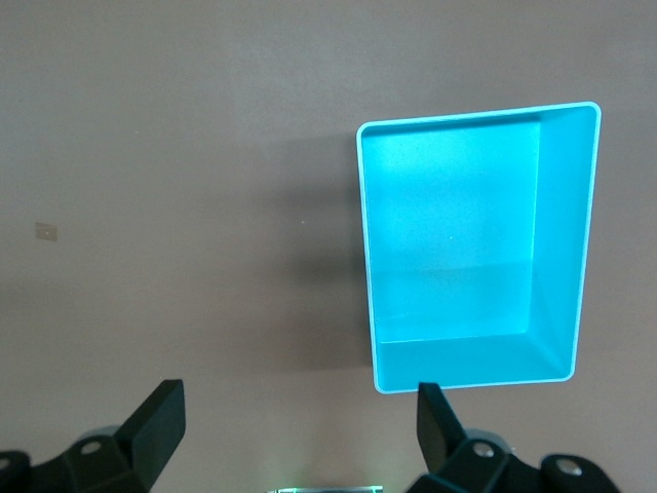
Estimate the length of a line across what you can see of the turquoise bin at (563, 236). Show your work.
Physical span ~ 25.8 cm
Edge pixels: (365, 256), (589, 240)
Span in pixels = sqrt((589 - 365)**2 + (256 - 240)**2) = 225 px
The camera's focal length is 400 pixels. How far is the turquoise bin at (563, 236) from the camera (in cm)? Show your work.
Distance from the camera = focal length * physical span / span in pixels = 400 * 25.8 / 225 = 45.9 cm
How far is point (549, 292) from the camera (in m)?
0.502
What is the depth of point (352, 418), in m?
0.618
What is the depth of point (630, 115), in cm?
48.1
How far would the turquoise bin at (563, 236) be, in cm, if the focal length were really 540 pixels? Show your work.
Distance from the camera = focal length * physical span / span in pixels = 540 * 25.8 / 225 = 61.9 cm
